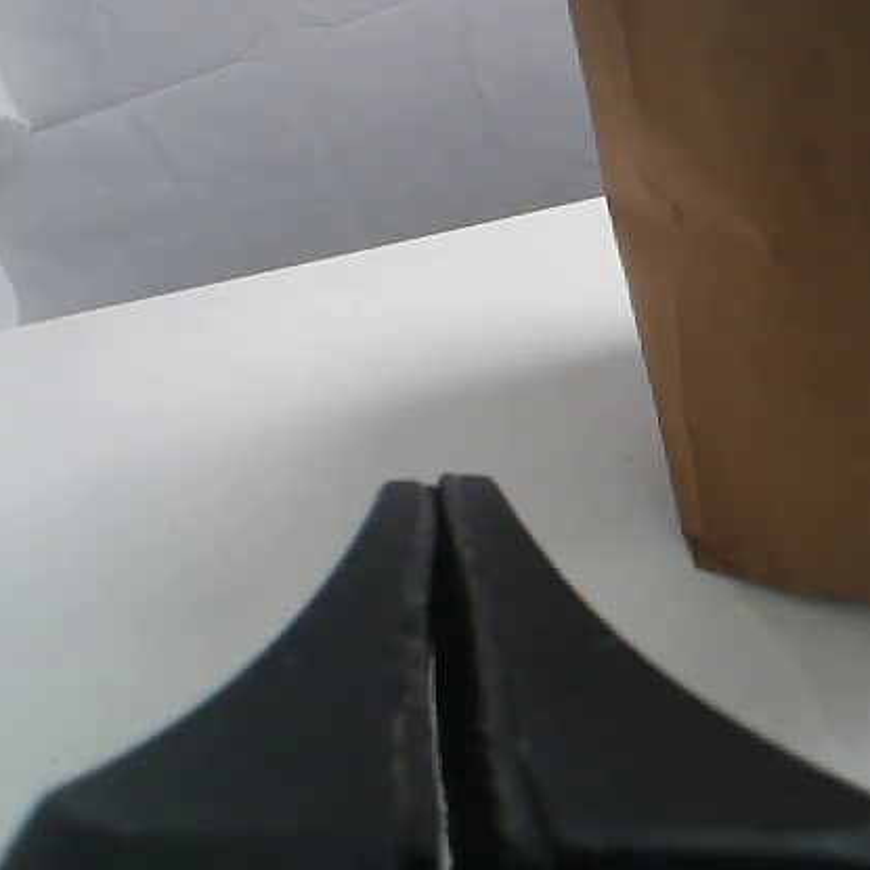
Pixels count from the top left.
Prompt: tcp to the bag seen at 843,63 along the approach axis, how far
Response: Roughly 134 millimetres

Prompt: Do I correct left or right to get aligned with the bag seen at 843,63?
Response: Right

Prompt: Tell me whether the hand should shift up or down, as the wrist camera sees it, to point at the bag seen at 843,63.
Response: Up

